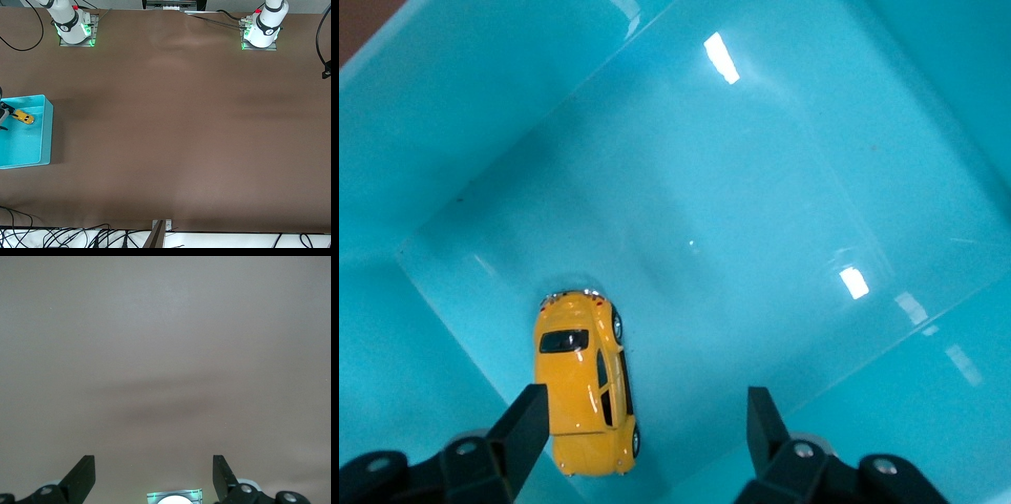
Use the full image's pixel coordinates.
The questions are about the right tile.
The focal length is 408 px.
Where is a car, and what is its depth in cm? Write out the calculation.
Position in the image: (586, 382)
Edge pixels: (568, 291), (598, 476)
Size in pixels = sqrt((598 - 568)^2 + (476 - 291)^2) = 187 px
True size: about 10.3 cm
Depth = focal length * true size / size in pixels = 408 * 10.3 / 187 = 22.5 cm
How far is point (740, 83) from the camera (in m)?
0.215
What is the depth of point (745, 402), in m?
0.232
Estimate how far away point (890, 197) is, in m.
0.213
